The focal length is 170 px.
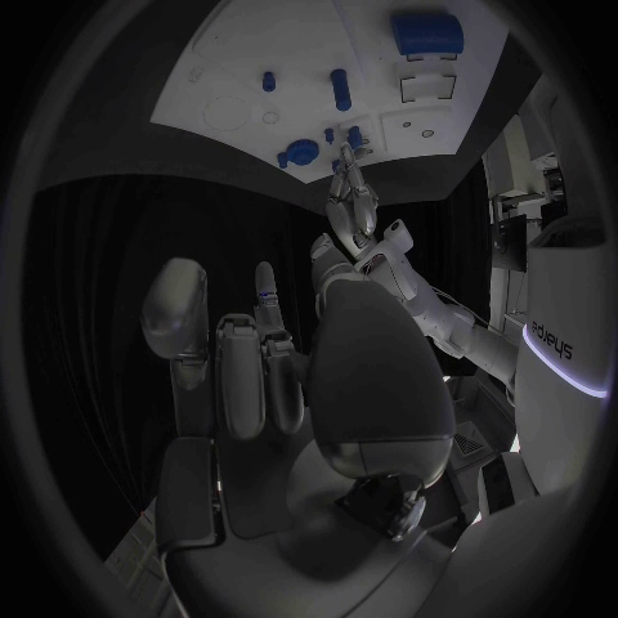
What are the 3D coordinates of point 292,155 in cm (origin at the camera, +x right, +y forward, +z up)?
(-2.2, 27.5, 22.8)

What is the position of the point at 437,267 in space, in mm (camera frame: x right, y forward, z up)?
(1121, 1197, 274)

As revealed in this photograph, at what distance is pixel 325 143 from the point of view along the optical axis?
0.888 ft

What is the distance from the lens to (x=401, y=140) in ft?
0.776

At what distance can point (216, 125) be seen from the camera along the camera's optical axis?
0.574 feet

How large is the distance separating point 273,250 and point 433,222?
50.68 inches

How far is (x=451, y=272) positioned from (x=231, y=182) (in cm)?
157.7

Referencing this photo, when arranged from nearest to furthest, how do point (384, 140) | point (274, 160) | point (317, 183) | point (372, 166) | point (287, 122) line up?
1. point (287, 122)
2. point (384, 140)
3. point (274, 160)
4. point (372, 166)
5. point (317, 183)

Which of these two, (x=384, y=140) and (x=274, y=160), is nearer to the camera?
(x=384, y=140)

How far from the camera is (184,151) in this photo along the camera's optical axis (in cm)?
20.4

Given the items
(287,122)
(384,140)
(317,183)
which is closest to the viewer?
(287,122)

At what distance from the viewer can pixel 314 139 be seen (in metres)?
0.258

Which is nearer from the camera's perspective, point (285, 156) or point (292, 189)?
point (285, 156)

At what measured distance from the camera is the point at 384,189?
0.524 metres

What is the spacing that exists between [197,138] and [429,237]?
1.555 meters

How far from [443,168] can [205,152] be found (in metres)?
0.554

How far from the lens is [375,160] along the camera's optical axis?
0.323 metres

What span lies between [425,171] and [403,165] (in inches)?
3.34

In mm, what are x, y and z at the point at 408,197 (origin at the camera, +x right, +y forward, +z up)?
(434, 589, 368)

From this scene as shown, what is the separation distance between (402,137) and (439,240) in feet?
4.372

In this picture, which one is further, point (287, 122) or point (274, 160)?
point (274, 160)

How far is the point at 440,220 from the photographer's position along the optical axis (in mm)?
1095

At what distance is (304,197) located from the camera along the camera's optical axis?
0.579 m
